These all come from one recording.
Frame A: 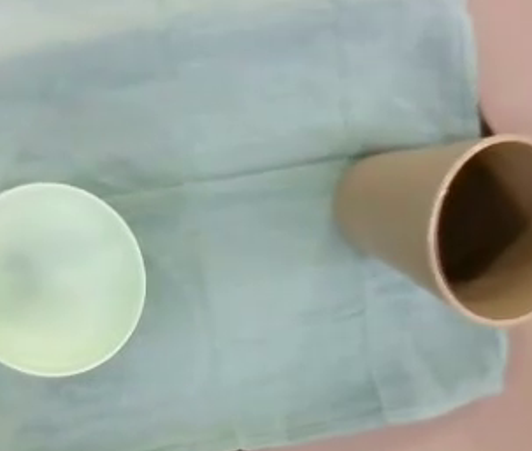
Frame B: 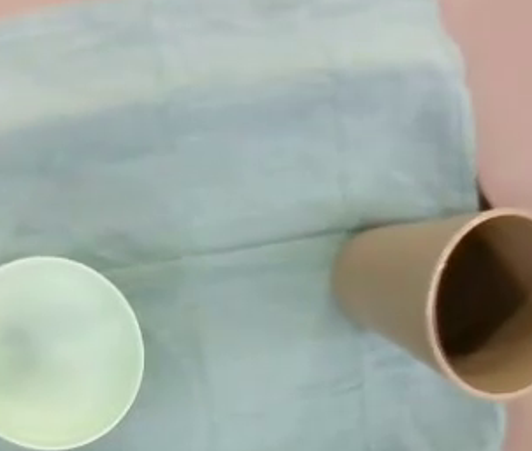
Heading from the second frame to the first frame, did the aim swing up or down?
Down

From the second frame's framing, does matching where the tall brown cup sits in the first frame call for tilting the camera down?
Yes

